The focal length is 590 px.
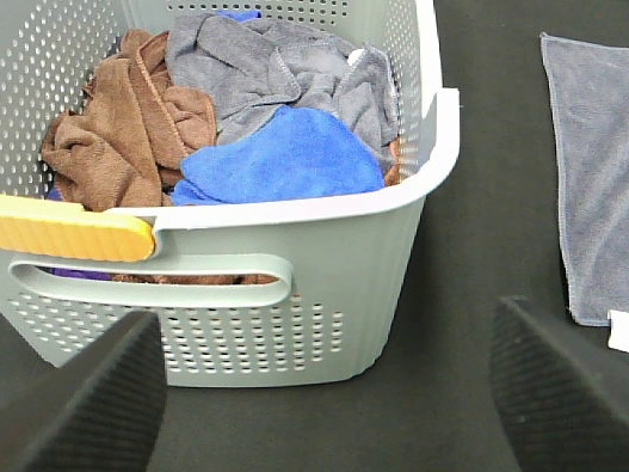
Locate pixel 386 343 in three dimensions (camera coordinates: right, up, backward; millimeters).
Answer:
(46, -69, -385)

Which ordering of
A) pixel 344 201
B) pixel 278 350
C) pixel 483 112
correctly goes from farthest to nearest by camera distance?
pixel 483 112
pixel 278 350
pixel 344 201

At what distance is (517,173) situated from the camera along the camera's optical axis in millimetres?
492

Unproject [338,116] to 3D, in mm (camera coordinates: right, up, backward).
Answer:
(19, 93, -452)

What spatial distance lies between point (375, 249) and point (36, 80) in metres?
0.282

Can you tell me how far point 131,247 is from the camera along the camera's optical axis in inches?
8.86

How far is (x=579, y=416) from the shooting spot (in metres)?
0.088

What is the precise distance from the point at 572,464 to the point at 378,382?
299 mm

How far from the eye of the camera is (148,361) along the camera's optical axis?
112 millimetres

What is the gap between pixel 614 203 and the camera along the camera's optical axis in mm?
470

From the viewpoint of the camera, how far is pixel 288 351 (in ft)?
1.094

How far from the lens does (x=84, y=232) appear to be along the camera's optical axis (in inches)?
8.70

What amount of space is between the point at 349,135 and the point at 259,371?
18.6 centimetres

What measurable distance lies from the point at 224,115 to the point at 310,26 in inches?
6.01

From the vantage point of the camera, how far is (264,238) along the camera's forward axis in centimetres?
23.7

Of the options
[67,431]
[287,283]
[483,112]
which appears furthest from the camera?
[483,112]

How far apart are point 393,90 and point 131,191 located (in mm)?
209

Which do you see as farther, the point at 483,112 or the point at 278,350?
the point at 483,112

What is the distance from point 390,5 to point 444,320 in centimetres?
25.7

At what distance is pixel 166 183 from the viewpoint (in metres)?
0.438

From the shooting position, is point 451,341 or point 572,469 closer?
point 572,469

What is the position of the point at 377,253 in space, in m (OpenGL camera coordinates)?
(0.028, -0.008, -0.261)

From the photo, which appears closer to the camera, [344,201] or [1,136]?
[344,201]
